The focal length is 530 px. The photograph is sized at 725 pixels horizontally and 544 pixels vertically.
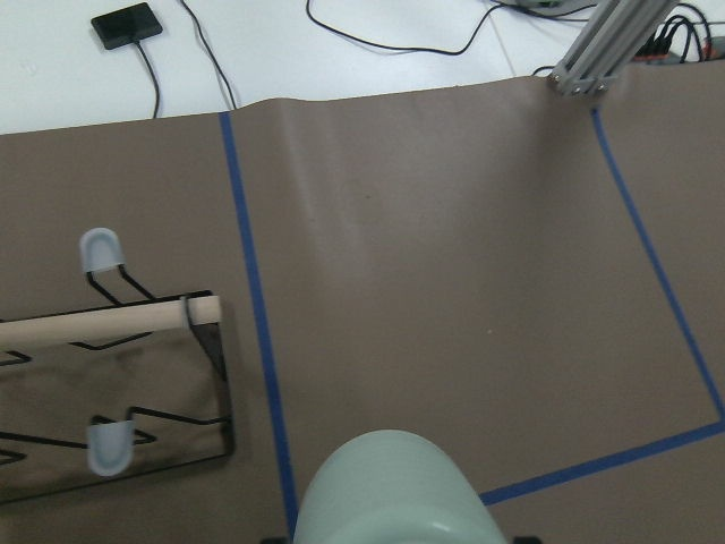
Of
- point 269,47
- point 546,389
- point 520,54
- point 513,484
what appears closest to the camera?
point 513,484

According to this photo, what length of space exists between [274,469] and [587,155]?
450mm

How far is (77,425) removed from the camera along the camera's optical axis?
398mm

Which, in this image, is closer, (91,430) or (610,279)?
(91,430)

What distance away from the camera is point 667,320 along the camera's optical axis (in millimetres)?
514

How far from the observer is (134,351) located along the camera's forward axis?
0.425 meters

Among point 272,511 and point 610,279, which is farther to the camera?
point 610,279

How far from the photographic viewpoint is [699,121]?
61.5 cm

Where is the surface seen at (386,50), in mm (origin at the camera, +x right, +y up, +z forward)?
(33, 306, 719)

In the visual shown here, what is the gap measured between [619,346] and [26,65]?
0.726 m

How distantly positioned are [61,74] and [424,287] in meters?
0.504

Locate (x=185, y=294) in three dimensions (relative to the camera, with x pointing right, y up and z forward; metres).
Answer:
(-0.147, -0.016, 0.437)

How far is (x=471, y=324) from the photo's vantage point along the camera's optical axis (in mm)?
481

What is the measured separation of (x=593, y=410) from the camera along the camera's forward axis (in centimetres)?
46.9

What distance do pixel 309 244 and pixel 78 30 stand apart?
0.443 meters

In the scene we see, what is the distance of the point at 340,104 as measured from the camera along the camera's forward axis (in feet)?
1.790

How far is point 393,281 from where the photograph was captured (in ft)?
1.588

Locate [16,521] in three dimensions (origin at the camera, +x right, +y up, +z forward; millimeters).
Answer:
(-246, -176, 371)

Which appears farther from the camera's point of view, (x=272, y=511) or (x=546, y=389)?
(x=546, y=389)

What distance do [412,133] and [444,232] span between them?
116mm

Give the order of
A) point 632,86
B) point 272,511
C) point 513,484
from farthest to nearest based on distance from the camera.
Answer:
point 632,86 > point 513,484 > point 272,511

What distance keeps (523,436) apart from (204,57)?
0.578 metres

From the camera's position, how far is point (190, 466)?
0.401 metres
